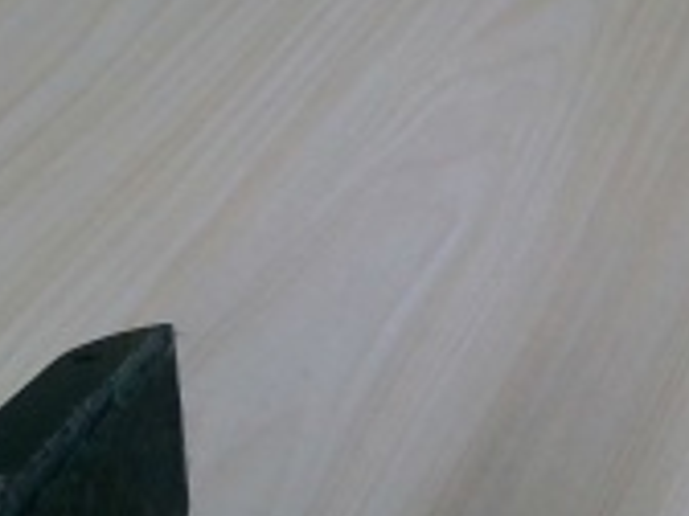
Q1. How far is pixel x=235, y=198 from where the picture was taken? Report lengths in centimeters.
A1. 26.1

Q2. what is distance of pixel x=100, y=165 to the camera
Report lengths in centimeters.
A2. 27.1

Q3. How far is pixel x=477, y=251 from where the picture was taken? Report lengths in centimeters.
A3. 24.3

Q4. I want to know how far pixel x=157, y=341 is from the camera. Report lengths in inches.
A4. 3.7

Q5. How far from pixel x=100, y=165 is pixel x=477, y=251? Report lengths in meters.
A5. 0.113

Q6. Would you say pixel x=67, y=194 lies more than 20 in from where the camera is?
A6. No.

